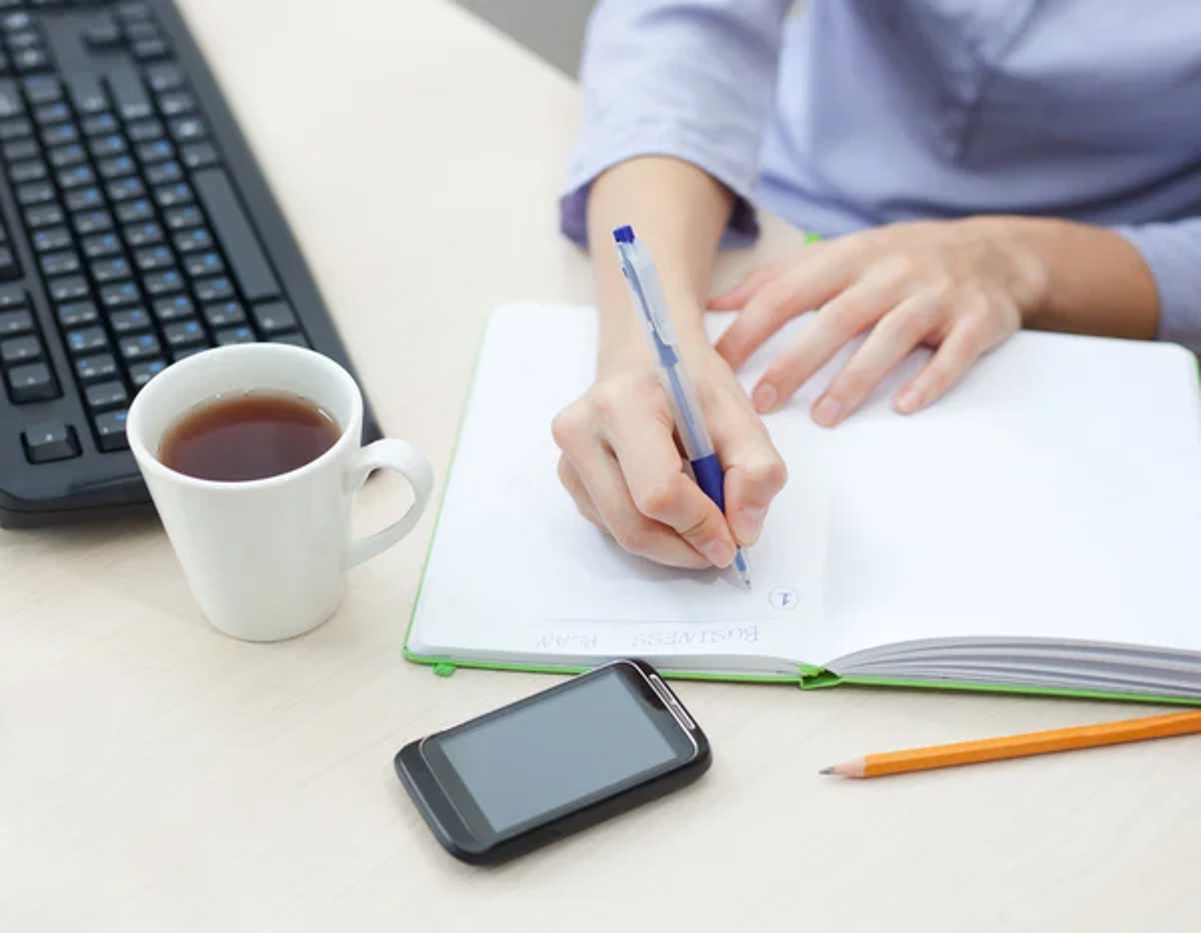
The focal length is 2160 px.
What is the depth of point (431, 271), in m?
0.957
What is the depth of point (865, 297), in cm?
89.5
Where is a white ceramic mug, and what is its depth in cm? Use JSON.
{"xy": [271, 517], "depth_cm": 72.9}
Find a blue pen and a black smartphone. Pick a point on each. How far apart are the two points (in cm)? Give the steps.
Blue pen: pixel (673, 375), depth ≈ 78.5 cm
Black smartphone: pixel (555, 761), depth ≈ 72.9 cm
Difference in the image plane ≈ 13.9 cm
Depth difference = 78.5 − 72.9 = 5.6 cm
Straight-line distance = √(difference in the image plane² + depth difference²) = √(13.9² + 5.6²) = 15.0 cm
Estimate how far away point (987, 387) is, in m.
0.879
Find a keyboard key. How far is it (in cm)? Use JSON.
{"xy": [237, 235], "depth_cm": 91.2}
